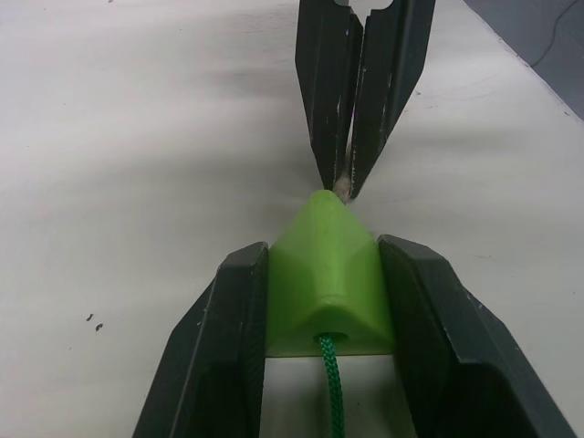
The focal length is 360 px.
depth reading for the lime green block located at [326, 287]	7.3 cm
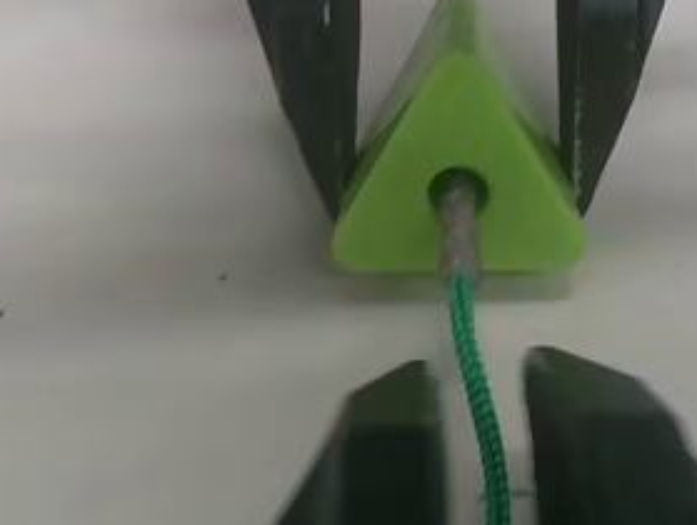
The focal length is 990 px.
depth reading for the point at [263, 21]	13.1 cm
